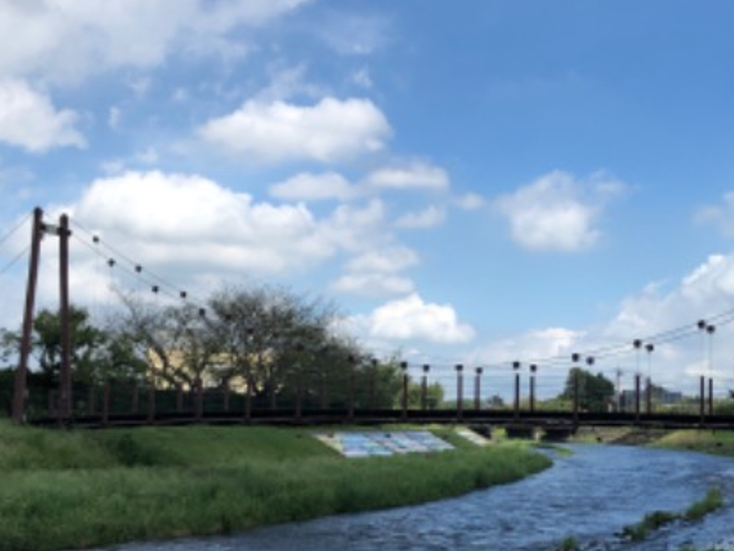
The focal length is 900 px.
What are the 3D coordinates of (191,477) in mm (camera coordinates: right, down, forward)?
(-7744, 9124, 41200)

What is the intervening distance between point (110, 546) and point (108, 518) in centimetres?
154

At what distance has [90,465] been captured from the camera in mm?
45779

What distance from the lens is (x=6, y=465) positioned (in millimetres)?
40745

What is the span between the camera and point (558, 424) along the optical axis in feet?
154

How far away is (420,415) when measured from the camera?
155 ft

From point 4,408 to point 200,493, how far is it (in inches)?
1131

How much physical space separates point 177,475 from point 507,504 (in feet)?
53.7

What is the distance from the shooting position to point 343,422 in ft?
151

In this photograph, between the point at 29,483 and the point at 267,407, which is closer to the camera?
the point at 29,483

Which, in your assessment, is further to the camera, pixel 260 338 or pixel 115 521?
pixel 260 338

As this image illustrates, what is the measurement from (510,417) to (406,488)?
21.9ft

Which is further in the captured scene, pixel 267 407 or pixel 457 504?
pixel 267 407

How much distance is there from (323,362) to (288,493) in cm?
3815

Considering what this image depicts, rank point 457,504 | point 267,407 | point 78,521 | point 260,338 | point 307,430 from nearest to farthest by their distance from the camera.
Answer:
point 78,521, point 457,504, point 267,407, point 307,430, point 260,338

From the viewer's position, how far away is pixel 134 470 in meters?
41.6

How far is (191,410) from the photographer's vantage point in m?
54.6

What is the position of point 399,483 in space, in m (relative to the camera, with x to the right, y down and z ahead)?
(1.69, 10.74, 45.97)

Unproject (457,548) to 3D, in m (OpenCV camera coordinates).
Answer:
(3.18, 9.64, 30.99)

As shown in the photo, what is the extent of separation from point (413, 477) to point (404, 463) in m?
5.01

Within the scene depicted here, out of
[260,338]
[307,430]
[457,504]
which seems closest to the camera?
[457,504]

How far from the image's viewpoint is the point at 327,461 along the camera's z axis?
52.4 m

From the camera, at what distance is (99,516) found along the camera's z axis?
106ft
